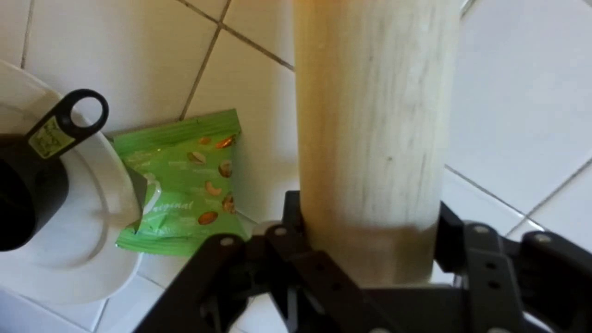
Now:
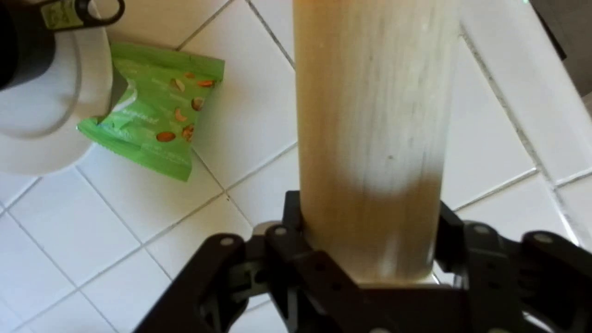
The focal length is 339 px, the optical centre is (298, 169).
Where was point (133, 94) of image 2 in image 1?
[156, 187]
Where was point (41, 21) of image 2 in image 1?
[35, 154]
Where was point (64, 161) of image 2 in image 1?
[122, 275]
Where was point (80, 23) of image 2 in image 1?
[72, 140]
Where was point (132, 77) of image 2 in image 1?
[148, 170]
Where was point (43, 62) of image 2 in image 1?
[59, 189]
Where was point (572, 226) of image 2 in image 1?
out of view
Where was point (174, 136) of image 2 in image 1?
[216, 214]
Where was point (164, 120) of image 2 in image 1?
[199, 200]
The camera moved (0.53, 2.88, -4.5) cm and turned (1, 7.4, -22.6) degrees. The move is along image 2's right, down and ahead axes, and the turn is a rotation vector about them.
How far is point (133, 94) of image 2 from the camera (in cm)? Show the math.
Match in image 1: (156, 187)
Lens distortion: small
Corrected for the turn = (156, 187) rotated by (-1, -7.4, 22.6) degrees = (106, 126)
Disparity in y = 126 - 94 = 32 px
Pixels from centre = 126 - 169 = -43 px
Depth = (focal length · move down - pixels from centre · move ahead) / disparity = (339 · 2.88 - (-43) · (-4.5)) / 32 = (976.32 - 193.5) / 32 = 782.82 / 32 = 24.5 cm
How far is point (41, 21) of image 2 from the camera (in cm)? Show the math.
Match in image 1: (35, 154)
Lens distortion: small
Corrected for the turn = (35, 154) rotated by (-1, -7.4, 22.6) degrees = (-12, 38)
Disparity in x = -12 - 41 = -53 px
Pixels from centre = -12 - 298 = -310 px
Depth = (focal length · move right - pixels from centre · move ahead) / disparity = (339 · 0.53 - (-310) · (-4.5)) / (-53) = (179.67 - 1395) / (-53) = -1215.33 / (-53) = 22.9 cm
